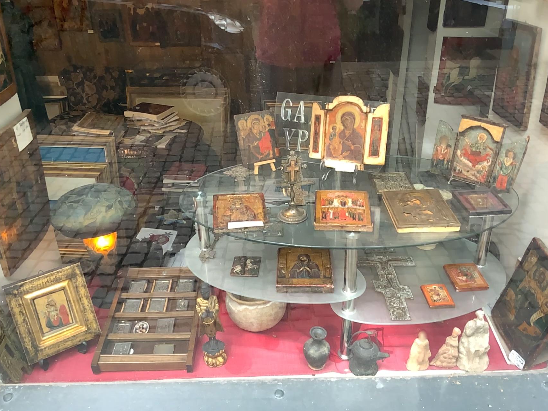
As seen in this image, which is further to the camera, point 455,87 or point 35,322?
point 35,322

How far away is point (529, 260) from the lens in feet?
4.54

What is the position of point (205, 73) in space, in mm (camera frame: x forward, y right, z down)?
(933, -125, -242)

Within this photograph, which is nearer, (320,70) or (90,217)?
(320,70)

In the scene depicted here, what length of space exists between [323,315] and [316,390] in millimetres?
317

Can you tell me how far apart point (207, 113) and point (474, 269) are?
888 mm

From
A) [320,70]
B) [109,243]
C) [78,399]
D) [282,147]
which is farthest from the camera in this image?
[109,243]

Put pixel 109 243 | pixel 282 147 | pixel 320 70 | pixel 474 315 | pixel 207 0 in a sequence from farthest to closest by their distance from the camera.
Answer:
pixel 109 243 > pixel 474 315 > pixel 282 147 > pixel 320 70 > pixel 207 0

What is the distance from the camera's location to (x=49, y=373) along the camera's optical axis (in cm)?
132

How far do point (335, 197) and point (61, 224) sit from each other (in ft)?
2.56

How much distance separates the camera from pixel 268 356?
1.38m

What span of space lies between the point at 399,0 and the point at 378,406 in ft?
2.93

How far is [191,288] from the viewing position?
1.61 metres

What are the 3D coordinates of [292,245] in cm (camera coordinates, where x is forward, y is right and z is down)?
(122, 4, 10)

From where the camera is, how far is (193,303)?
1561mm

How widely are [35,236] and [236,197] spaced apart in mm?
622

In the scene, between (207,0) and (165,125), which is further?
(165,125)

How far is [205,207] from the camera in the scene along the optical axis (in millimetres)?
1375

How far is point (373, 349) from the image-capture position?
1.39 meters

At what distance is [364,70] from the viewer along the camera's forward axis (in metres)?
0.93

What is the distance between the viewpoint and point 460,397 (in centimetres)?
123

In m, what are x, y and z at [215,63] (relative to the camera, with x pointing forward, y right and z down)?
(0.92, -0.11, -0.26)

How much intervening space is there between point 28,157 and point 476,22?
1.14 m
